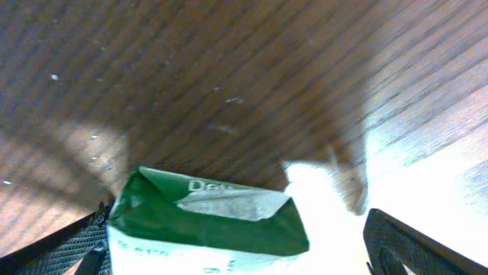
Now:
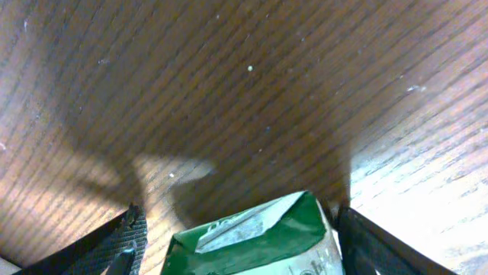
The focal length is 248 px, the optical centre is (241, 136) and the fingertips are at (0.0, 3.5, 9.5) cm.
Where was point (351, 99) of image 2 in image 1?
[171, 110]
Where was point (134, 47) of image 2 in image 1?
out of view
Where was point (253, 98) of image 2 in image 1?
[69, 107]
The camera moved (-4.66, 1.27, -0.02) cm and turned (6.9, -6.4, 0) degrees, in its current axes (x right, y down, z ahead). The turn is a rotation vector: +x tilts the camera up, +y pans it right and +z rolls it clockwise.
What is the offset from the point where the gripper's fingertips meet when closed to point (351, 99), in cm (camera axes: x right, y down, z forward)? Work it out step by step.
In image 1: (171, 110)
Lens distortion: small
Without the rotation = (171, 110) rotated by (-6.9, 6.4, 0) degrees = (200, 140)
Shift in x = 200 − 351 = -151 px
Pixels from centre = 200 − 241 = -41 px
Depth = (focal length × move right − pixels from centre × move ahead) ÷ shift = (248 × (-4.66) − (-41) × (-0.02)) ÷ (-151) = (-1155.68 − 0.82) ÷ (-151) = -1156.5 ÷ (-151) = 7.7 cm
Right of the camera = (x − centre x) × depth ÷ focal length = (351 − 241) × 7.7 ÷ 248 = 3.4 cm
Down from the camera = (y − centre y) × depth ÷ focal length = (99 − 136) × 7.7 ÷ 248 = -1.1 cm
Offset = (right, down, depth) − fingertips = (3.4, -1.1, 7.7) − (0.0, 3.5, 9.5) = (3.4, -4.6, -1.8) cm
Between the fingers? no
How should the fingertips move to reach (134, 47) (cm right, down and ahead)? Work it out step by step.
In image 1: out of view, so can't triangulate
Estimated depth ≈ 7.5 cm
Right of the camera = (x − centre x) × depth ÷ focal length = (134 − 241) × 7.5 ÷ 248 = -3.2 cm
Down from the camera = (y − centre y) × depth ÷ focal length = (47 − 136) × 7.5 ÷ 248 = -2.7 cm
Offset = (right, down, depth) − fingertips = (-3.2, -2.7, 7.5) − (0.0, 3.5, 9.5) = (-3.2, -6.2, -2.0) cm
Between the fingers? no
